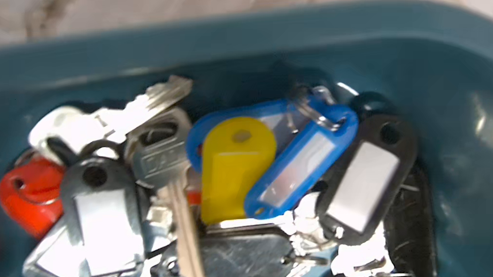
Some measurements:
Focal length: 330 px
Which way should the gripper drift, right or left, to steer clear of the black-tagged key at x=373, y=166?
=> Left.
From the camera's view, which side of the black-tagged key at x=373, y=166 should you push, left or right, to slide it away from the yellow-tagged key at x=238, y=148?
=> Left.
